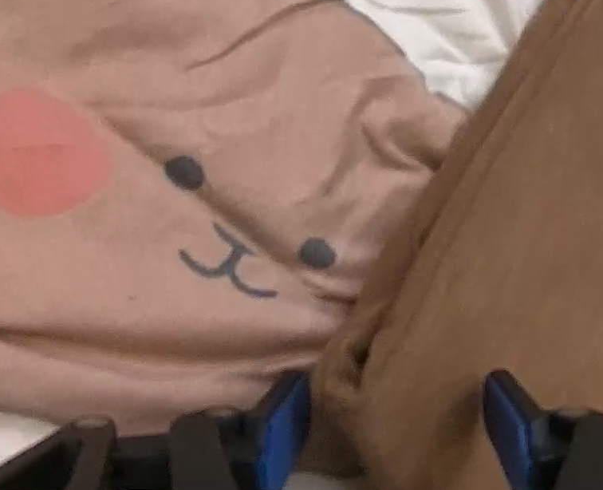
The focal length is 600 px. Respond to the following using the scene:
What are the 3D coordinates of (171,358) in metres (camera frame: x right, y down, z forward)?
(-0.033, 0.028, 0.143)

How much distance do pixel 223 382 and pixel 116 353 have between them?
2.9cm

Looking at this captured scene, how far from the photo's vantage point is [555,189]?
0.671ft

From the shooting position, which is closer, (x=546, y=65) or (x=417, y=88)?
(x=417, y=88)

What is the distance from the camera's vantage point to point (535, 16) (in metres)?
0.231

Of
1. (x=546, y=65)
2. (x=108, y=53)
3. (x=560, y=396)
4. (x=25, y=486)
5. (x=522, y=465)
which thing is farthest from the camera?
(x=546, y=65)

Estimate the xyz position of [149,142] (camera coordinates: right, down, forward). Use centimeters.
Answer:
(-4.2, -2.7, 15.3)

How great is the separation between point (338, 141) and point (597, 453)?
121 millimetres

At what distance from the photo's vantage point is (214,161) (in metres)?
0.160

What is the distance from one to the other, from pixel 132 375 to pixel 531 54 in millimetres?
187

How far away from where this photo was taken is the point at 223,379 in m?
0.147

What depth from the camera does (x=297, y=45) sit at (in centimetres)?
17.4

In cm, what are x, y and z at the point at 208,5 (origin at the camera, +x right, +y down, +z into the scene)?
(-3.0, -7.0, 16.3)

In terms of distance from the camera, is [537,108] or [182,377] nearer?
[182,377]

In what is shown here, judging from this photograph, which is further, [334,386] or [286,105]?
[286,105]

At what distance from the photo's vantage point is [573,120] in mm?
219

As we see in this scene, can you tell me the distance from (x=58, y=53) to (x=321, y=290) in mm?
101

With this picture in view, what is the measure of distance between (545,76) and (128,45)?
0.156 metres

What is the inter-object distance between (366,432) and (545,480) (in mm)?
45

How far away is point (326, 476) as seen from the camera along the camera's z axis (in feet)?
0.513

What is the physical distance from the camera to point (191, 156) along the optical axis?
0.157 m

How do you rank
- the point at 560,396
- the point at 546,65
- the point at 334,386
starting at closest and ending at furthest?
the point at 334,386
the point at 560,396
the point at 546,65

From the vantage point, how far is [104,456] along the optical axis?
85 mm
